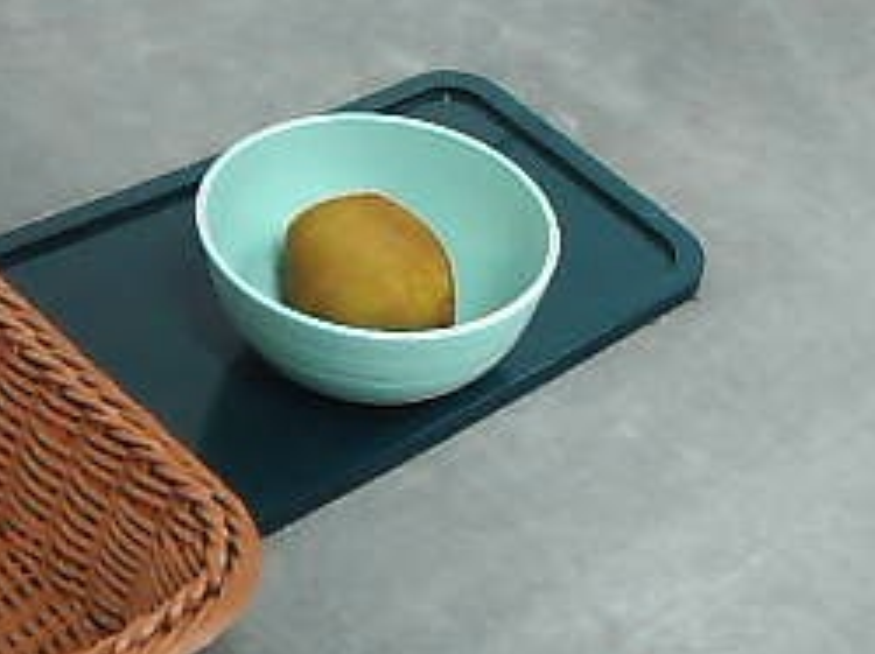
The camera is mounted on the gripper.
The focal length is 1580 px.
[request] Does the single orange-yellow fruit fit in 140 mm of space side to side?
A) No
B) Yes
[reply] B
